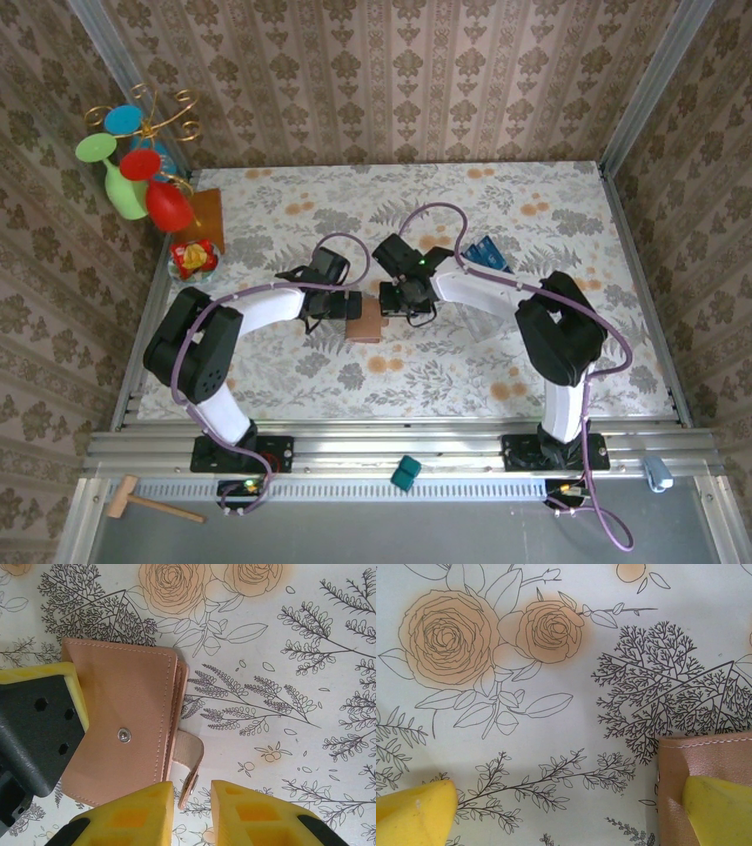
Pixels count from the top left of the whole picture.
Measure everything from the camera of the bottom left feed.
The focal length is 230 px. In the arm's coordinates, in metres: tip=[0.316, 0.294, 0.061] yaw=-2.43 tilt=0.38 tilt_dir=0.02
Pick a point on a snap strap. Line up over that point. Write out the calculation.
Snap strap: pixel (189, 758)
Going straight down, the gripper lands at: (214, 749)
Gap right in the picture ≈ -0.015 m
Gap up in the picture ≈ -0.007 m
Picture right, in the arm's axes = (cos(yaw), sin(yaw)) = (cos(-2.43), sin(-2.43)) = (-0.757, -0.653)
Picture up, in the arm's axes = (-sin(yaw), cos(yaw)) = (0.653, -0.757)
Move = gap right · picture right + gap up · picture up = -0.015 · (-0.757, -0.653) + (-0.007) · (0.653, -0.757) = (0.007, 0.015) m
Goal = tip + move = (0.316, 0.294) + (0.007, 0.015) = (0.323, 0.309) m
Length of the move = √(0.007² + 0.015²) = 0.017 m
Lined up already (within 0.02 m)? 0.017 < 0.02, so yes
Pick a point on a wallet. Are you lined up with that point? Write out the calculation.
Wallet: pixel (129, 699)
Going straight down, the gripper lands at: (214, 749)
Gap right in the picture ≈ -0.045 m
Gap up in the picture ≈ 0.032 m
Picture right, in the arm's axes = (cos(yaw), sin(yaw)) = (cos(-2.43), sin(-2.43)) = (-0.757, -0.653)
Picture up, in the arm's axes = (-sin(yaw), cos(yaw)) = (0.653, -0.757)
Move = gap right · picture right + gap up · picture up = -0.045 · (-0.757, -0.653) + 0.032 · (0.653, -0.757) = (0.055, 0.005) m
Goal = tip + move = (0.316, 0.294) + (0.055, 0.005) = (0.371, 0.299) m
Length of the move = √(0.055² + 0.005²) = 0.055 m
Lined up (within 0.02 m)? 0.055 ≥ 0.02, so no
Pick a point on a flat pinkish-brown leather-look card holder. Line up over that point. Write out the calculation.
Flat pinkish-brown leather-look card holder: pixel (126, 722)
Going straight down, the gripper lands at: (214, 749)
Gap right in the picture ≈ -0.047 m
Gap up in the picture ≈ 0.018 m
Picture right, in the arm's axes = (cos(yaw), sin(yaw)) = (cos(-2.43), sin(-2.43)) = (-0.757, -0.653)
Picture up, in the arm's axes = (-sin(yaw), cos(yaw)) = (0.653, -0.757)
Move = gap right · picture right + gap up · picture up = -0.047 · (-0.757, -0.653) + 0.018 · (0.653, -0.757) = (0.047, 0.017) m
Goal = tip + move = (0.316, 0.294) + (0.047, 0.017) = (0.363, 0.311) m
Length of the move = √(0.047² + 0.017²) = 0.050 m
Lined up already (within 0.02 m)? 0.050 ≥ 0.02, so no
